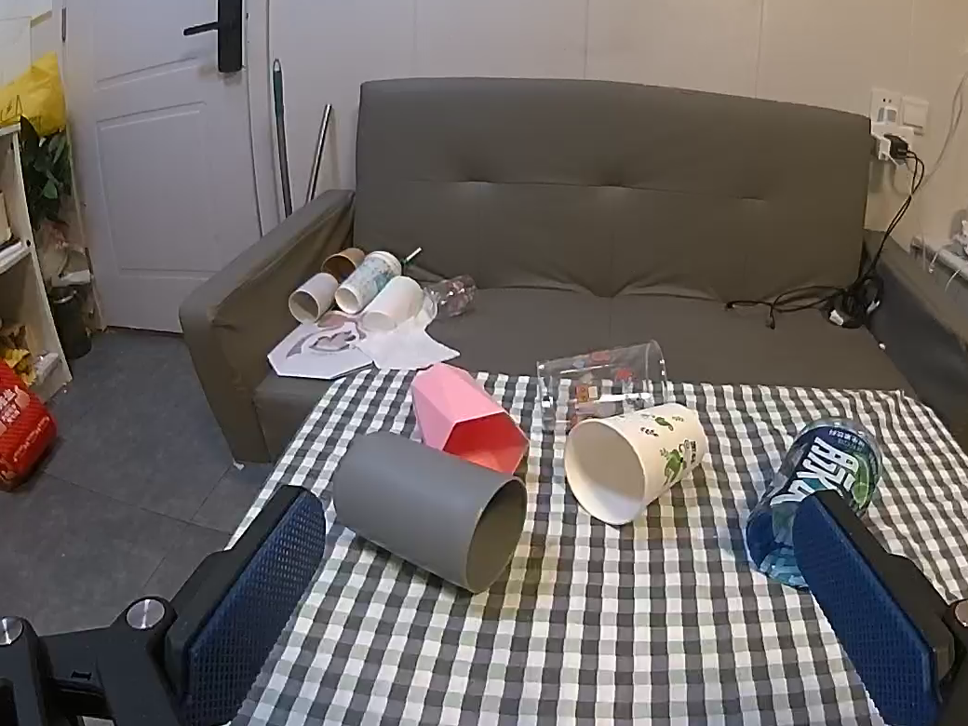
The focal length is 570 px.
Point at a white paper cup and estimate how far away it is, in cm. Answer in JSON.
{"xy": [623, 459], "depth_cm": 36.1}
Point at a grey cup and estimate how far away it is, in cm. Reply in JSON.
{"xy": [447, 514], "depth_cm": 28.6}
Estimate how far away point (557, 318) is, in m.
1.12
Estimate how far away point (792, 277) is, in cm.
119.5
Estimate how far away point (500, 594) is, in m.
0.31
